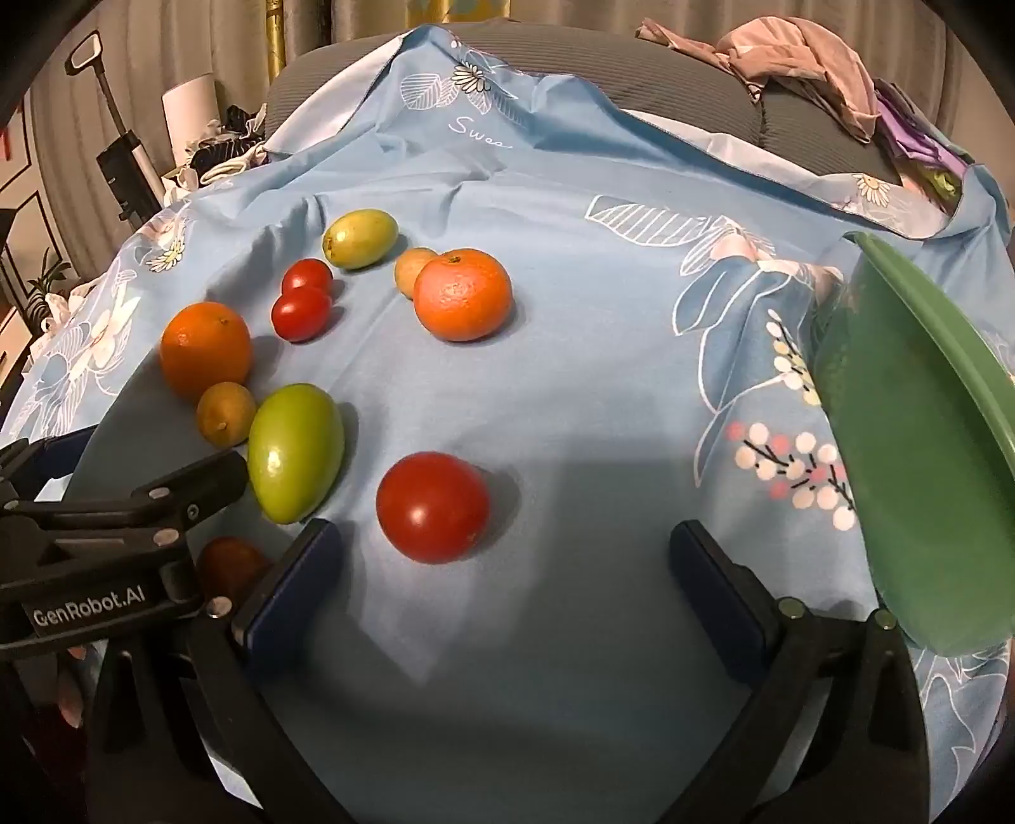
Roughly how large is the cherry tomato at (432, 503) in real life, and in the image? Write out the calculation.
Physical span ~ 3.0 cm
Edge pixels: (406, 556), (456, 458)
Apparent span = sqrt((456 - 406)**2 + (556 - 458)**2) = 110 px
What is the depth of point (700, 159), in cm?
37.2
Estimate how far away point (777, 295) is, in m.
0.14
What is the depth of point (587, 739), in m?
0.07
